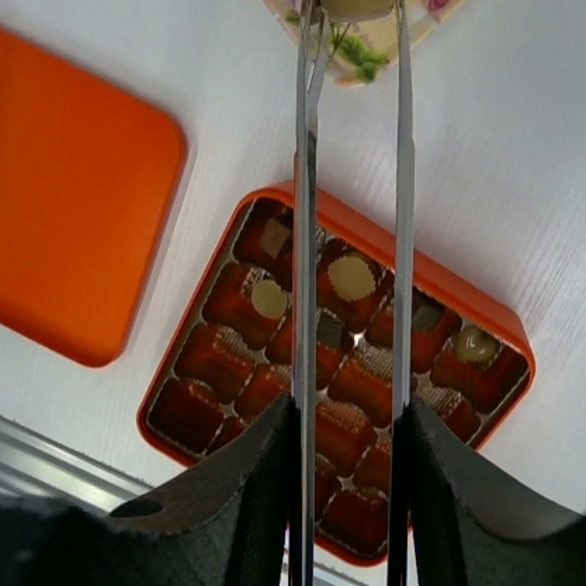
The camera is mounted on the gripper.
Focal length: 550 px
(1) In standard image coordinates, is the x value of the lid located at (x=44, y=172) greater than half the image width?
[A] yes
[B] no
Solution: B
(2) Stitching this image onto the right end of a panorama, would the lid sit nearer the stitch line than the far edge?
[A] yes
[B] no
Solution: A
